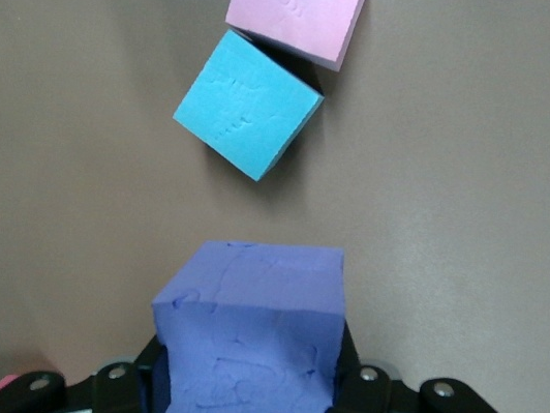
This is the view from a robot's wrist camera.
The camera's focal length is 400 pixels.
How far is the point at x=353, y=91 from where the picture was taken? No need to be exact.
Estimated at 26cm.

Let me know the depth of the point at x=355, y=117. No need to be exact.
Its depth is about 27cm.

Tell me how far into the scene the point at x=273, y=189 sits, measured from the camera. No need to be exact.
About 29cm from the camera.

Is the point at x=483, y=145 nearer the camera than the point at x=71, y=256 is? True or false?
true

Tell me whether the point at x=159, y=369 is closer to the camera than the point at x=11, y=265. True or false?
true

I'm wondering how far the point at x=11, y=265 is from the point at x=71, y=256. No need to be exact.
Best guess: 6cm.

